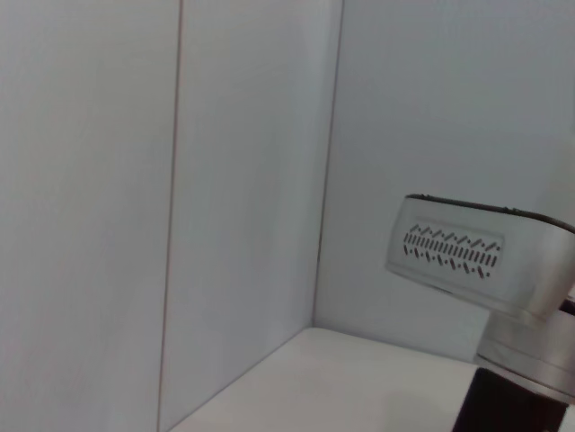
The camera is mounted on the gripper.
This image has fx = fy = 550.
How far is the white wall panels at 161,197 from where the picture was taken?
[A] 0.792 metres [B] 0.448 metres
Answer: B
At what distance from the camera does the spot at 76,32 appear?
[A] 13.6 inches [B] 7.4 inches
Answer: A
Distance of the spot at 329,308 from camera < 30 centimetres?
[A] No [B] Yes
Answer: A
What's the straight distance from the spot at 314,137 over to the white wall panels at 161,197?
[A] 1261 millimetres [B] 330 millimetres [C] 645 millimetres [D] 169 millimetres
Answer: B
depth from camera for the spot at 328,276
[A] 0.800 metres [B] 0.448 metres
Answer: A
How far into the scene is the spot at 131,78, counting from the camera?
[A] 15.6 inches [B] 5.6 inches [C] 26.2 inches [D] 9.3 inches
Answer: A
